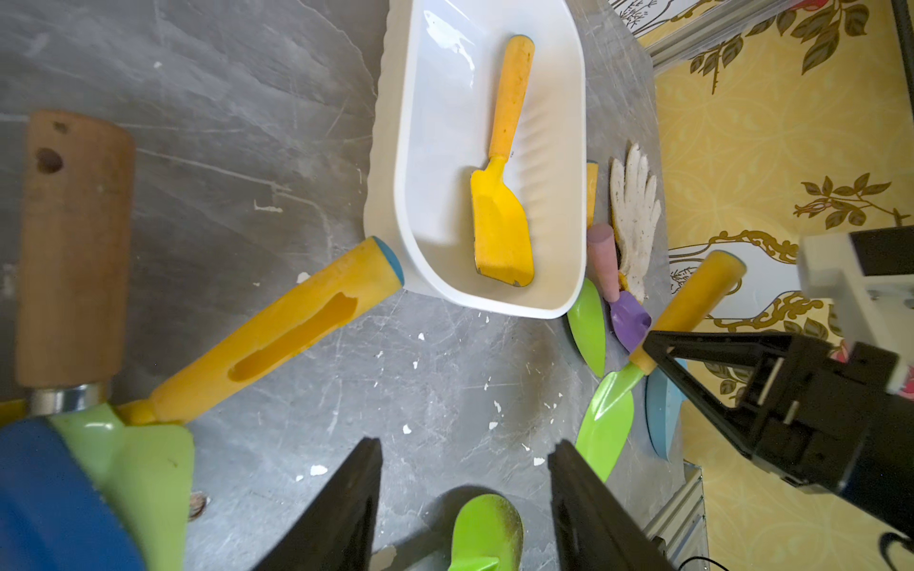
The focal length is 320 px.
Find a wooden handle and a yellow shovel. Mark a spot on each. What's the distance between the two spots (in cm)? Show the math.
Wooden handle: at (519, 54), depth ≈ 27.0 cm
Yellow shovel: at (500, 217), depth ≈ 25.8 cm
Gap in the image plane ≈ 13.3 cm
Depth gap = 27.0 - 25.8 = 1.2 cm
Total distance = √(gap in the image plane² + depth gap²) = √(13.3² + 1.2²) = 13.4 cm
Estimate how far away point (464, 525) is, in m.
0.209
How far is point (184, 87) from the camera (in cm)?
14.8
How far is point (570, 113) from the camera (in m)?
0.264
